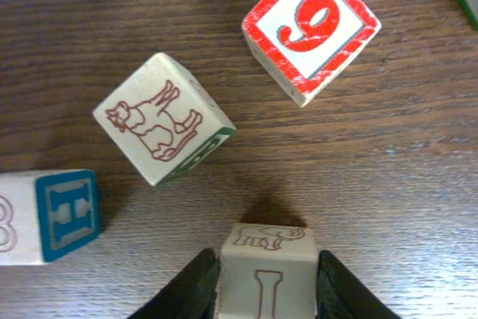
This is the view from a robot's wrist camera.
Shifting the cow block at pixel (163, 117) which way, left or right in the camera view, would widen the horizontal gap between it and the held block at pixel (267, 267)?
Left

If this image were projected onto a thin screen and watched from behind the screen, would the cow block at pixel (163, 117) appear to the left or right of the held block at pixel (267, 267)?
Right

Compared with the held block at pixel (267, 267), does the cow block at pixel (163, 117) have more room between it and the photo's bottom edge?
Yes

